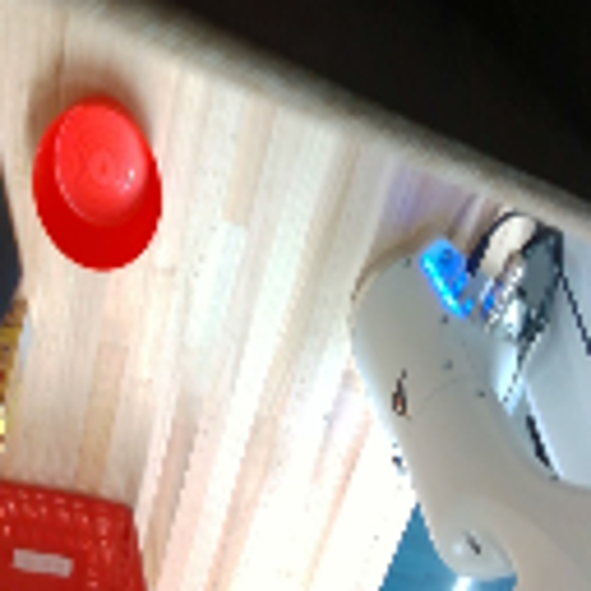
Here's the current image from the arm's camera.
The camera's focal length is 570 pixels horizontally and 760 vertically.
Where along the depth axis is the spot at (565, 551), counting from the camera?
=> 0.443 meters
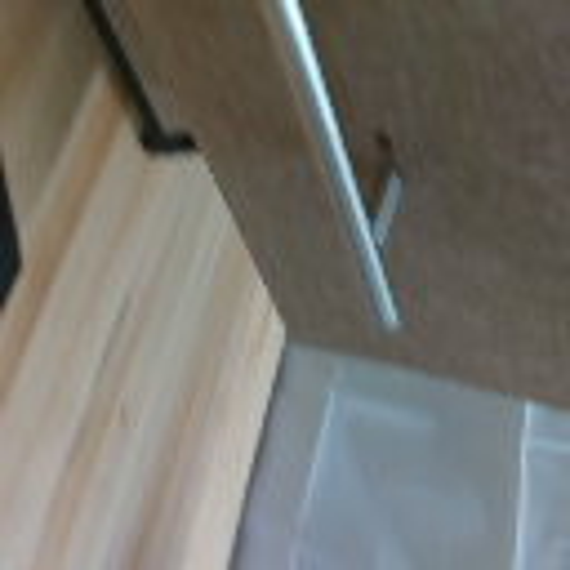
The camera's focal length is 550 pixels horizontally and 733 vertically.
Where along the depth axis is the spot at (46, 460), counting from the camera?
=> 0.454 meters
